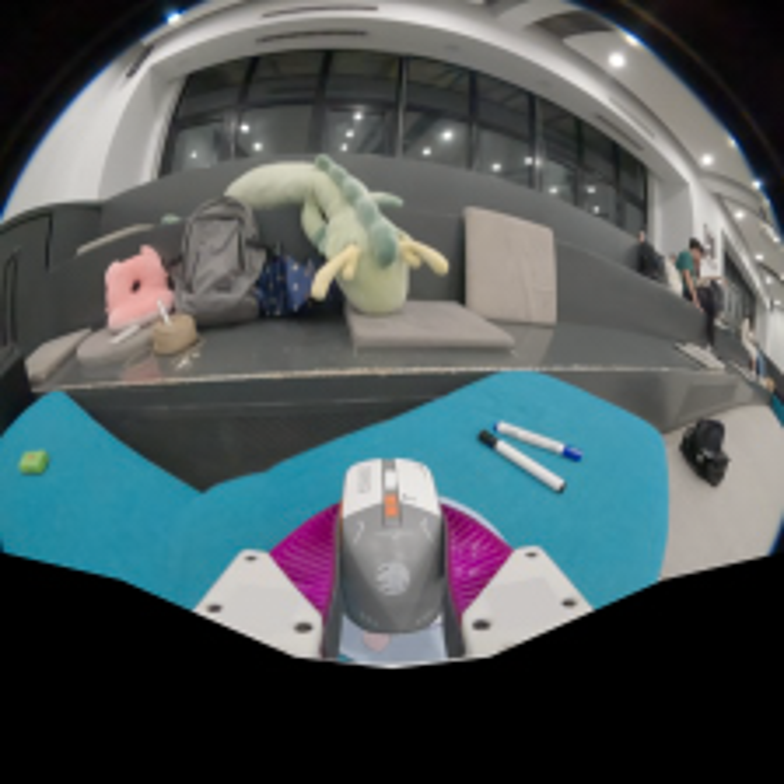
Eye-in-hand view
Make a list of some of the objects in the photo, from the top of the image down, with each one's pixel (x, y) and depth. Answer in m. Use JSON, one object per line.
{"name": "green dragon plush toy", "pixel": [372, 260], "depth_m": 0.776}
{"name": "beige cushion", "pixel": [509, 260], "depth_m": 1.108}
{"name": "gray backpack", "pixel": [218, 267], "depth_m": 0.794}
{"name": "dark blue bag", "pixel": [285, 285], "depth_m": 0.884}
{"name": "beige cushion", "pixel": [418, 323], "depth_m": 0.861}
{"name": "beige cushion", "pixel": [176, 334], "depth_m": 0.649}
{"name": "black marker", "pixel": [495, 442], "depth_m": 0.399}

